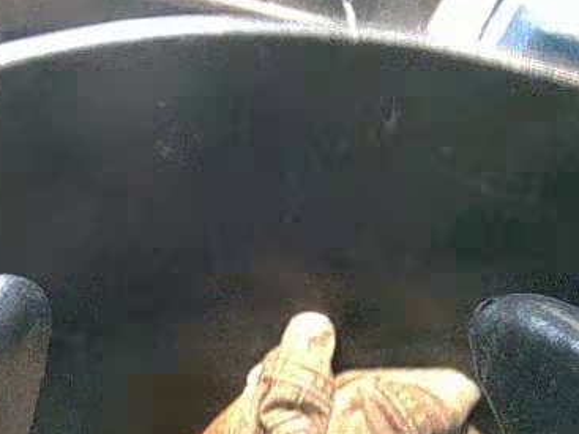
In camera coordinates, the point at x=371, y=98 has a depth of 208 millimeters.
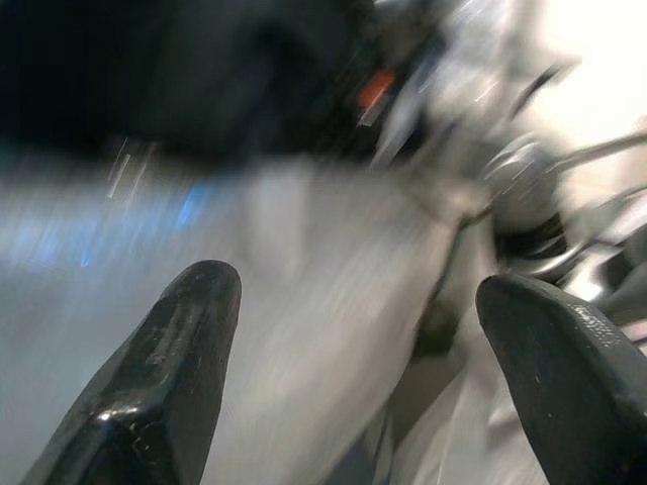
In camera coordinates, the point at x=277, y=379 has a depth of 250 millimeters.
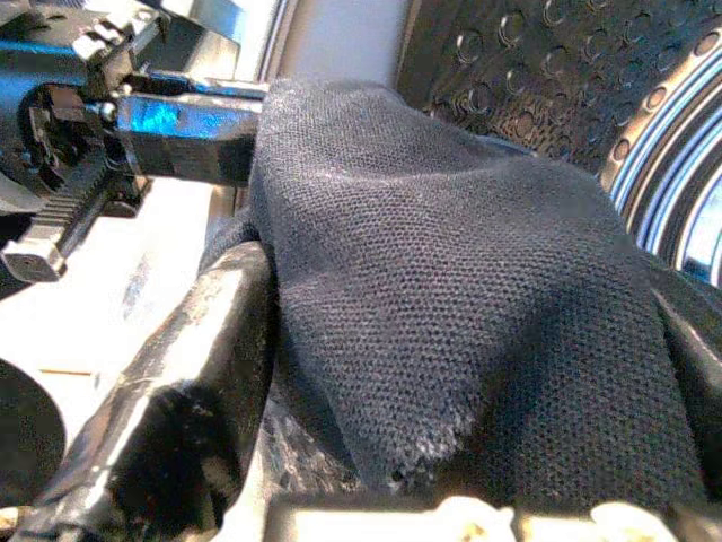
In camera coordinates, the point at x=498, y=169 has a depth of 83 millimeters.
